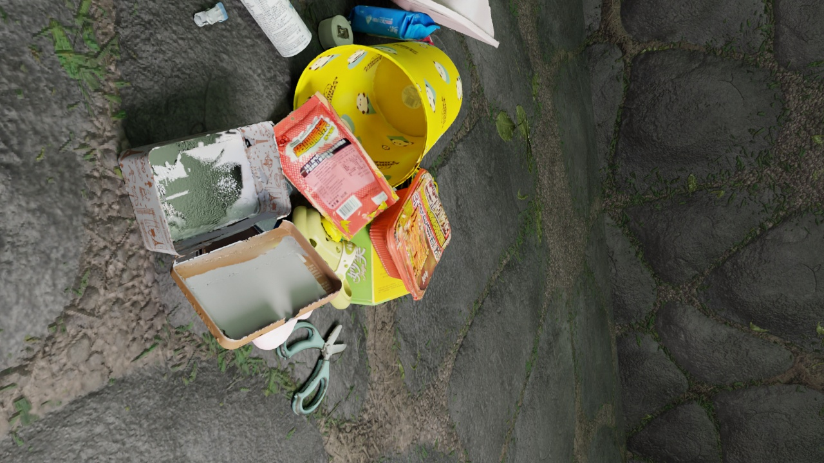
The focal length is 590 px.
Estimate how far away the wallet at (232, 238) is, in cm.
82.3
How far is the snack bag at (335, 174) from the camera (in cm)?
89.7
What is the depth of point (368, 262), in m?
1.053
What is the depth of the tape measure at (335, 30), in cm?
102.7
